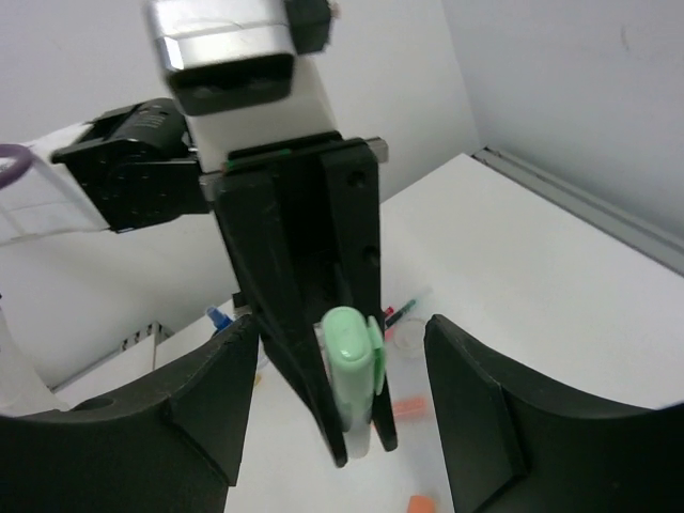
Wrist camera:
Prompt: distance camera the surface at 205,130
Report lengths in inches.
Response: It's about 6.4 in away.

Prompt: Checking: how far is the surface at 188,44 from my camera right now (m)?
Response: Its depth is about 0.123 m.

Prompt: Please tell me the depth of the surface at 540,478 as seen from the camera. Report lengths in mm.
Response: 63 mm, roughly.

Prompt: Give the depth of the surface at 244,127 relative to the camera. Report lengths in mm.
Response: 167 mm from the camera.

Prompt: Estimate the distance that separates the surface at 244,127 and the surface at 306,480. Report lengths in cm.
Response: About 42.9 cm apart.

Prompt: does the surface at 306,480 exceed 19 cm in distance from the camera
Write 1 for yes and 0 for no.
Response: 1

